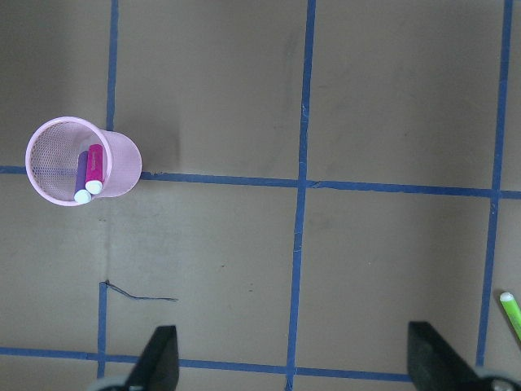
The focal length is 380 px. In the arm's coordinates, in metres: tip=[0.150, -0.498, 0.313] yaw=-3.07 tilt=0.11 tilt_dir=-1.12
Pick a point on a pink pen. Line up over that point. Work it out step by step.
Pink pen: at (94, 160)
Spot straight below the gripper: (283, 244)
Error right in the image ≈ -0.197 m
Error up in the image ≈ 0.100 m
Image right, in the arm's axes = (cos(yaw), sin(yaw)) = (cos(-3.07), sin(-3.07)) = (-0.997, -0.072)
Image up, in the arm's axes = (-sin(yaw), cos(yaw)) = (0.072, -0.997)
Move = error right × image right + error up × image up = -0.197 × (-0.997, -0.072) + 0.100 × (0.072, -0.997) = (0.204, -0.086) m
Goal = tip + move = (0.150, -0.498) + (0.204, -0.086) = (0.354, -0.584) m
Length of the move = √(0.204² + (-0.086)²) = 0.221 m
Lined up to begin with (within 0.02 m)? 0.221 ≥ 0.02, so no
